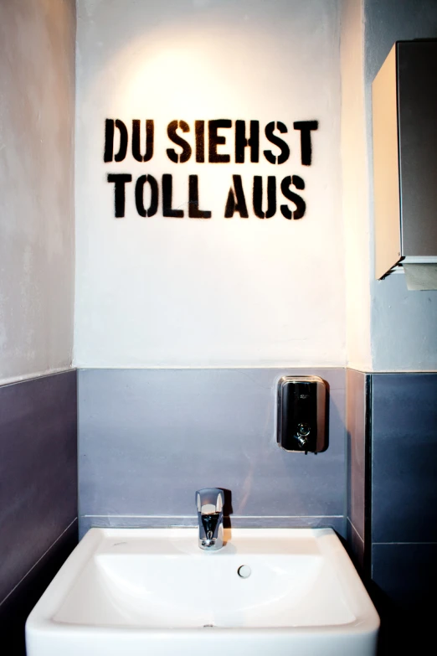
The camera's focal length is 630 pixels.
Work out how far the grey tile seen at x=202, y=444 is from the camera's viewpoint.
A: 1.41 m
B: 0.76 m
=> A: 1.41 m
distance camera the black soap dispenser seen at x=302, y=414
A: 2.53 m
B: 1.35 m
=> B: 1.35 m
How far is the chrome faucet seen at x=210, y=518 located from the grey tile seen at x=202, y=444?
A: 0.26 m
B: 0.17 m
=> B: 0.17 m
What's the distance to the spot at x=367, y=126 from the camera position?
A: 2.57 m
B: 0.64 m
C: 1.29 m
=> C: 1.29 m
How much distance separates the camera from the spot at x=391, y=375?
A: 1.28 m
B: 0.85 m
=> A: 1.28 m
Is the chrome faucet seen at x=210, y=518 less than 3.1 m from the camera?
A: Yes
B: No
=> A: Yes
Depth estimate for the spot at x=283, y=431, please.
A: 1.36 m
B: 2.12 m
=> A: 1.36 m
